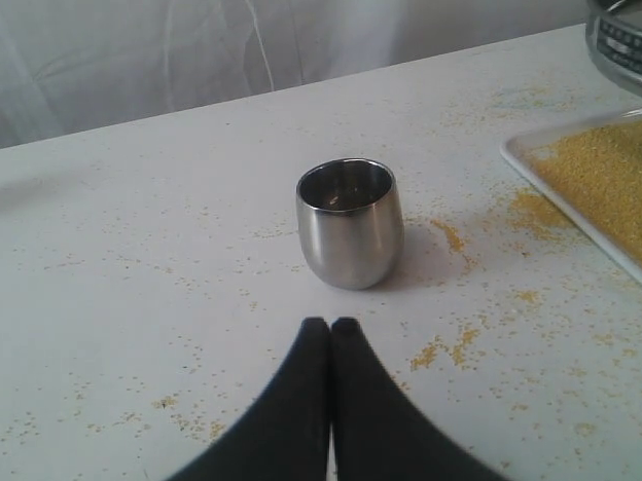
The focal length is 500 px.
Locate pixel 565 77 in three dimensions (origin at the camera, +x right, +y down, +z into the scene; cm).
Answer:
(28.8, -19.2, 59.4)

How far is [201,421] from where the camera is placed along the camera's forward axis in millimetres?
289

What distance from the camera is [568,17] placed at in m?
0.753

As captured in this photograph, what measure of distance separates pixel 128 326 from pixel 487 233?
271mm

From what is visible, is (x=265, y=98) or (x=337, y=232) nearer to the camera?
(x=337, y=232)

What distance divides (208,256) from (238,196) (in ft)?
0.288

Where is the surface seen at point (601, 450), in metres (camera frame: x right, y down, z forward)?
(0.133, 0.100, 0.246)

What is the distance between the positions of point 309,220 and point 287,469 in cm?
25.9

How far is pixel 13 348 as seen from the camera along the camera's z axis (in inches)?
14.02

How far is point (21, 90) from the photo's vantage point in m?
0.693

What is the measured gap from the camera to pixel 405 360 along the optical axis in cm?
30.3

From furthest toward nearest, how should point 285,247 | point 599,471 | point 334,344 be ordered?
point 285,247
point 599,471
point 334,344

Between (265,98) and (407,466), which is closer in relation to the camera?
(407,466)

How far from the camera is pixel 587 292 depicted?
1.076 ft

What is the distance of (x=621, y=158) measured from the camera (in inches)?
17.46

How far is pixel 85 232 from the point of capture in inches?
18.32

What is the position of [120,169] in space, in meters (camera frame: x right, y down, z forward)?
(-0.219, -0.079, 0.556)

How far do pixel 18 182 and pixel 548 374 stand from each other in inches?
21.96

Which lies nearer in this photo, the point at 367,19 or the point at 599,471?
the point at 599,471

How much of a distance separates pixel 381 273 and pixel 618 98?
38.1 centimetres

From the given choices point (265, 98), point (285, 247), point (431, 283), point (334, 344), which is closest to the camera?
point (334, 344)

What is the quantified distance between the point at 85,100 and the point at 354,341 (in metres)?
0.732

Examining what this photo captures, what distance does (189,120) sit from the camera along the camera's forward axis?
2.073 ft
